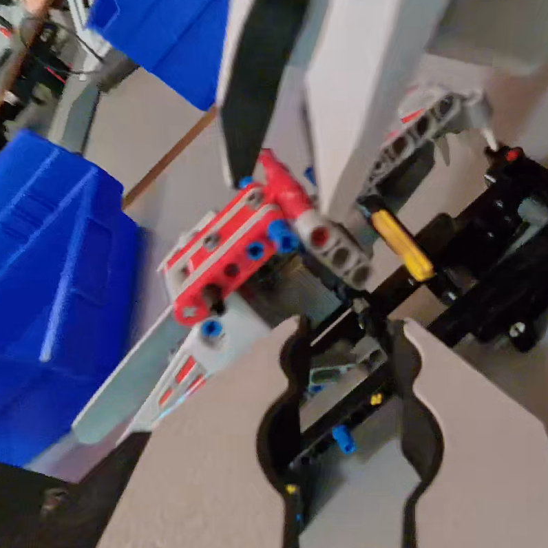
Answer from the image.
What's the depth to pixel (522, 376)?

16.6 centimeters

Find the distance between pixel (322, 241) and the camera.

13.4 centimeters

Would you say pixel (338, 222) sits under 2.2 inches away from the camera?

No

